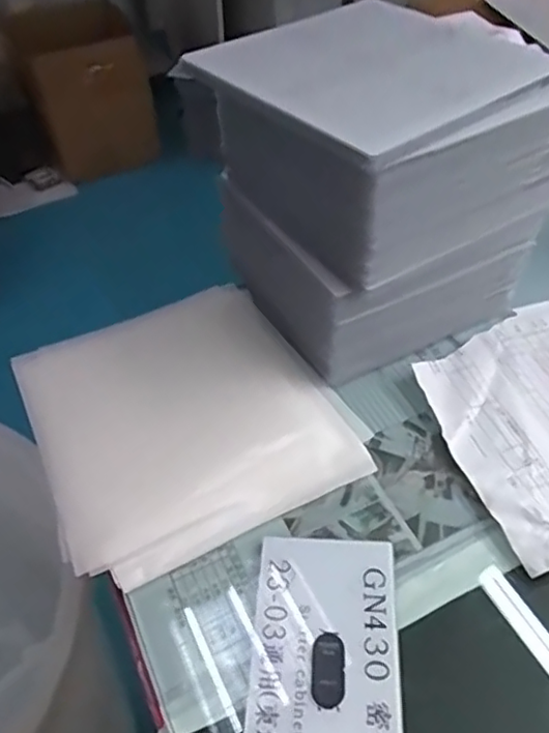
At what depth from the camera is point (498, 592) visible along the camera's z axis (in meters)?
0.37

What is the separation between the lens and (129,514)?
407 millimetres

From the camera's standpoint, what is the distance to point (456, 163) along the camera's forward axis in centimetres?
37.1

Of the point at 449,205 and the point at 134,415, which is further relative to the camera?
the point at 134,415

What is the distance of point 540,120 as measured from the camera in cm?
38.9

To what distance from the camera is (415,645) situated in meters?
0.35

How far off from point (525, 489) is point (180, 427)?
24.2cm

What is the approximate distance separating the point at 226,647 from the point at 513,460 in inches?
8.73

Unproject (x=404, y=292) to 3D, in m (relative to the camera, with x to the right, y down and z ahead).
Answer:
(0.089, -0.051, 0.427)

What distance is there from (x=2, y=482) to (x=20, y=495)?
2.8 cm

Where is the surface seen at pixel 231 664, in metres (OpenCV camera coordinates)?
(-0.024, 0.164, 0.346)

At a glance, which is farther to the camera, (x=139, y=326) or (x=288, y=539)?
(x=139, y=326)

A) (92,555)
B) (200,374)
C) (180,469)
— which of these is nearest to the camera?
(92,555)

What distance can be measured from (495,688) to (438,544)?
0.281 ft

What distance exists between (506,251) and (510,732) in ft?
1.02

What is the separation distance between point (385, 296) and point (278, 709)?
0.834 feet

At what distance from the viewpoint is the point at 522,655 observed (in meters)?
0.34

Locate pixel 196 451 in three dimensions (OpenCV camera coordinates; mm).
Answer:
(-56, 61, 449)

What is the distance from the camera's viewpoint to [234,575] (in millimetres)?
380

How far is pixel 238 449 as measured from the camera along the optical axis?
0.45 meters

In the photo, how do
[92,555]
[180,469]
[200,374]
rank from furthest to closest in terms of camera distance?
[200,374] > [180,469] > [92,555]

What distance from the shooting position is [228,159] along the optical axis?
19.45 inches

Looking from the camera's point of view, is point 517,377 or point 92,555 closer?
point 92,555
